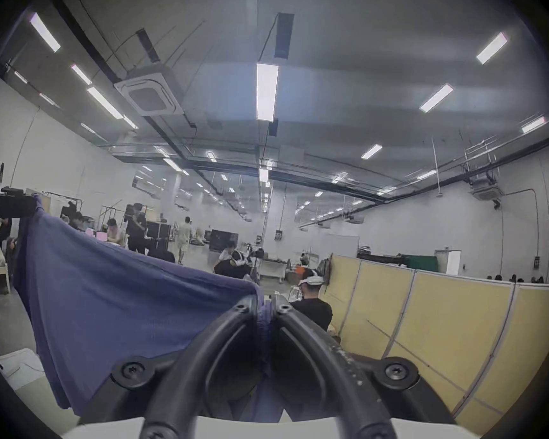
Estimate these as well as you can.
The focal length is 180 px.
Is the point at 326,161 less than 6 m from the camera? True or false?
Answer:
False
distance from the point at 237,198 to the point at 328,119, in m?
Answer:
About 4.91 m
Determine whether the point at 287,127 is located at a distance greater than 10 m from the camera. True or false?
Answer:
False
What's farther from the viewpoint: the point at 237,198 or the point at 328,119?
Answer:
The point at 237,198
Which of the point at 125,218 and the point at 193,111 is the camera farther from?
Answer:
The point at 193,111
Is the point at 367,140 less than 10 m from the camera? True or false?
Answer:
True
